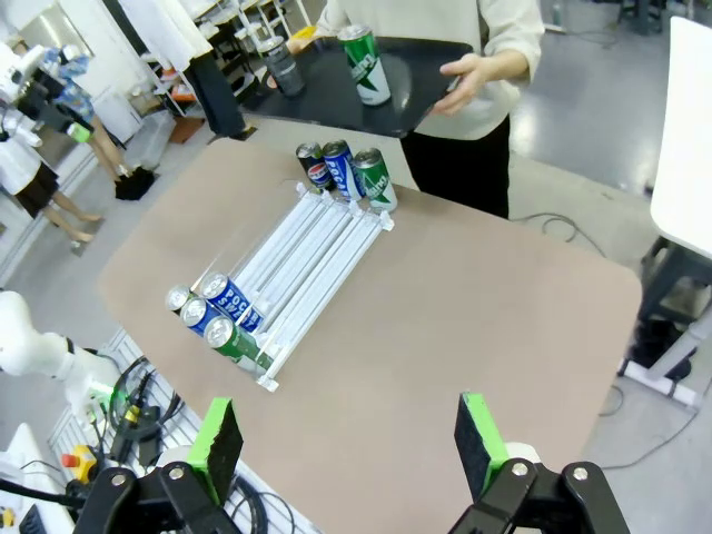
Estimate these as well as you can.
Q1. what depth is the rack @ 306,261 at
In metres, please. Leave out the unit.
A1. 0.766

Q2. Depth to the point at 261,401, please. In metres, please. Leave out the unit.
A2. 0.651

Q3. Which is at a greater distance from the camera, the point at 447,97 or the point at 330,226?
A3. point at 330,226

Q4. Need the closer of the point at 645,386 and the point at 141,67 to the camera.
A4. point at 645,386

Q5. Give an estimate of the distance between the point at 645,386 and the rack @ 306,261. In metres, please. Leave out the unit.
A5. 1.332

Q6. Say the depth of the point at 407,470. In metres, please. Leave out the unit.
A6. 0.523

